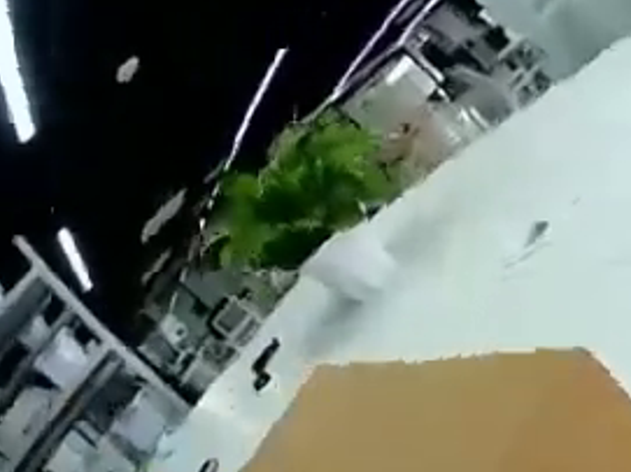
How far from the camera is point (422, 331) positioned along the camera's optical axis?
460mm

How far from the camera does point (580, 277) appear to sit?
0.872ft

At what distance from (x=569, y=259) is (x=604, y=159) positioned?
10.5cm

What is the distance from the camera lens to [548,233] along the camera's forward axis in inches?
13.55

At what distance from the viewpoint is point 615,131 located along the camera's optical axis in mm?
347

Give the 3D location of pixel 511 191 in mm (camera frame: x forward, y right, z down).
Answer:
(489, 205, -50)

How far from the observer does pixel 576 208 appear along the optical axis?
0.330m

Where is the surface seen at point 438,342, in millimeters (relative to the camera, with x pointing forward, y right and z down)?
(404, 105, 92)

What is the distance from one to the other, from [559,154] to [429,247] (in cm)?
24.4

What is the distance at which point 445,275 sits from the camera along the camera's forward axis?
1.659ft

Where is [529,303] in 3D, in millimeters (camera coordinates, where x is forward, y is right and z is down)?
(307, 144, 44)

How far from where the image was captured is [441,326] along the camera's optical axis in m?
0.425

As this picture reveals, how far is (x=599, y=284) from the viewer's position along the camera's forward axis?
0.243 meters

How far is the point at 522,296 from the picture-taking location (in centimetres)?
32.0
